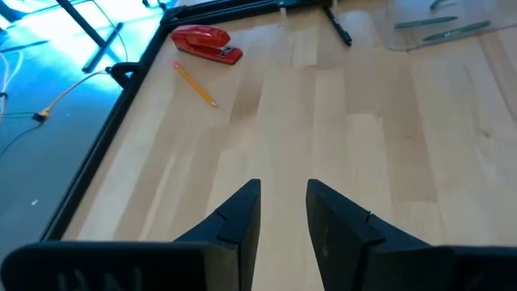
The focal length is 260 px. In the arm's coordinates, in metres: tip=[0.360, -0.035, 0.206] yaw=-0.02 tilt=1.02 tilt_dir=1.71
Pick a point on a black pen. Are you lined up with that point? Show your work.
Black pen: pixel (343, 35)
Going straight down, the gripper lands at: (323, 285)
Gap right in the picture ≈ 0.095 m
Gap up in the picture ≈ 0.390 m
Picture right, in the arm's axes = (cos(yaw), sin(yaw)) = (cos(-0.02), sin(-0.02)) = (1.000, -0.020)
Picture up, in the arm's axes = (-sin(yaw), cos(yaw)) = (0.020, 1.000)
Move = gap right * picture right + gap up * picture up = 0.095 * (1.000, -0.020) + 0.390 * (0.020, 1.000) = (0.103, 0.388) m
New position = tip + move = (0.360, -0.035) + (0.103, 0.388) = (0.463, 0.353) m
Distance to move = sqrt(0.103^2 + 0.388^2) = 0.401 m
Lined up (within 0.02 m)? 0.401 >= 0.02, so no
